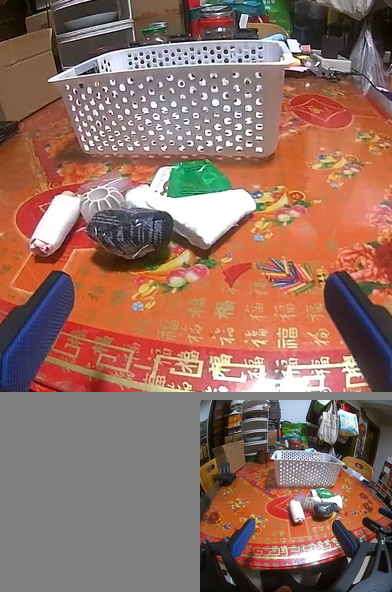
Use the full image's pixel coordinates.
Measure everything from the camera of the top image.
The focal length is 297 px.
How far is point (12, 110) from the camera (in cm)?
56.9
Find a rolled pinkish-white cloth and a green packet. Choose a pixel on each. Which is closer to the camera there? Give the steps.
Rolled pinkish-white cloth: at (55, 223), depth ~ 24.9 cm
Green packet: at (198, 179), depth ~ 30.9 cm
Compare the depths: 24.9 < 30.9
Closer to the camera: rolled pinkish-white cloth
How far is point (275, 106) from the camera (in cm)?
30.5
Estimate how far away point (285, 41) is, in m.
0.751
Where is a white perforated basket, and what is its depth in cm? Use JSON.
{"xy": [174, 106], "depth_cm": 31.6}
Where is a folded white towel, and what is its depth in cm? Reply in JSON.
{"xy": [203, 211], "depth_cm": 24.6}
